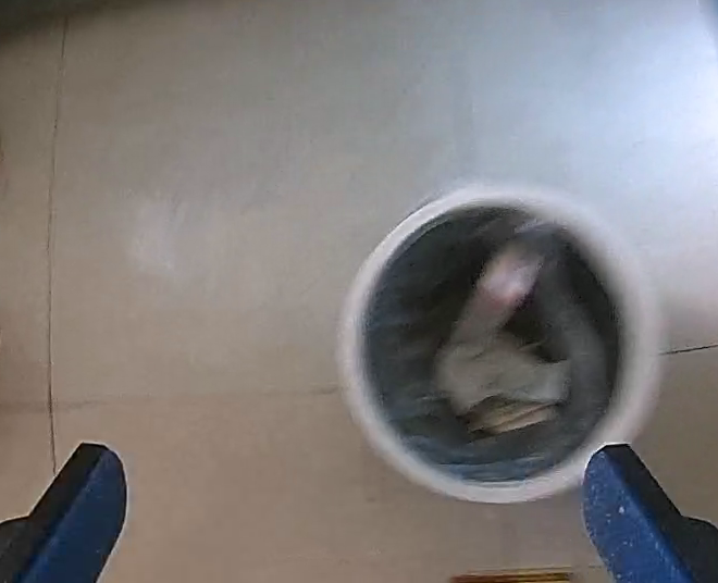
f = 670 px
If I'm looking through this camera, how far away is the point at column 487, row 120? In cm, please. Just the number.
82.4
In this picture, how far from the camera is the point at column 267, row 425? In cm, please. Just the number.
79.9
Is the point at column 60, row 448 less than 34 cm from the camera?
No.
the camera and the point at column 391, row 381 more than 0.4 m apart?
Yes.
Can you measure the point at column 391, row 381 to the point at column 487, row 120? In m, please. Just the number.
0.402
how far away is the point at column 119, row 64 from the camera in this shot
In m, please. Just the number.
0.903
